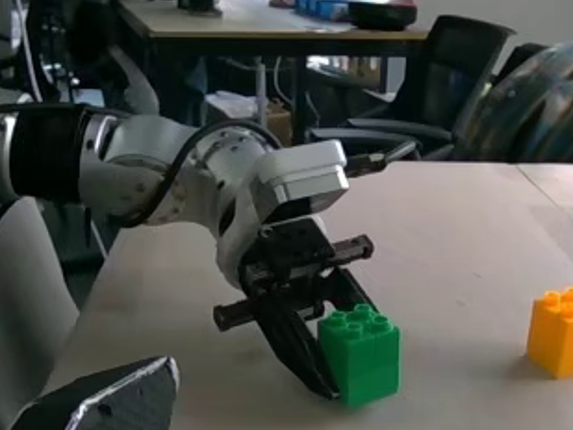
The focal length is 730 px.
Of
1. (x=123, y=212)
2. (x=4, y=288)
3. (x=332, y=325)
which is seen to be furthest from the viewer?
(x=4, y=288)

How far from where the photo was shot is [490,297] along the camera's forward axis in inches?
18.83

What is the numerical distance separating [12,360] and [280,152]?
65.1 cm

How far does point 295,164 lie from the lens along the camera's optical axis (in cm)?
38.2

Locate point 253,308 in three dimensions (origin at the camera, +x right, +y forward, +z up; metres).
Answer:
(-0.017, 0.386, -0.049)

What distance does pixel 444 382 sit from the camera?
0.387 metres

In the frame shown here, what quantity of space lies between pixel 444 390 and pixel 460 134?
2.750 ft

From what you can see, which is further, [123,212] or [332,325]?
[123,212]

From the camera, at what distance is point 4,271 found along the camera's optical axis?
0.883 m

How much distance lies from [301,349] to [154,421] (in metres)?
0.281

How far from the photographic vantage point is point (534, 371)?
0.392 meters

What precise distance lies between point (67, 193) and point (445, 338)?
0.242 meters

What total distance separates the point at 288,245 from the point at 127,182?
117 millimetres

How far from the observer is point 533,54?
3.506 feet

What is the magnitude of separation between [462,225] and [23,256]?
0.544 meters

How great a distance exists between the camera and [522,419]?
0.352 m

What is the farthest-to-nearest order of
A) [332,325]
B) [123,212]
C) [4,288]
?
[4,288]
[123,212]
[332,325]

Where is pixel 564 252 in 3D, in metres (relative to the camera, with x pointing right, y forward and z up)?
(0.215, 0.550, -0.029)

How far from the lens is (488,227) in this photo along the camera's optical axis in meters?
0.603

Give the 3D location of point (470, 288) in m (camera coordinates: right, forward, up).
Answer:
(0.126, 0.492, -0.050)

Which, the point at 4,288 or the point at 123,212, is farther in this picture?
the point at 4,288

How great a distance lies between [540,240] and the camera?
0.573 m
